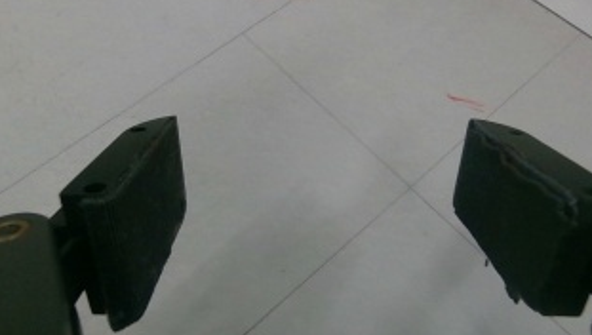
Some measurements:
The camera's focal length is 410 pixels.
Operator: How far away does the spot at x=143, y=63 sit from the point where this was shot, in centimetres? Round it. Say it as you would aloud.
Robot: Seventeen centimetres.
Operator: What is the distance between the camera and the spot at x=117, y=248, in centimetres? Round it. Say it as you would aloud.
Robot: Eight centimetres.
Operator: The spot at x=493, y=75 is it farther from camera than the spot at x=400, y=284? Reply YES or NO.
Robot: YES.
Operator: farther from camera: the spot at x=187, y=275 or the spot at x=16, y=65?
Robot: The spot at x=16, y=65.
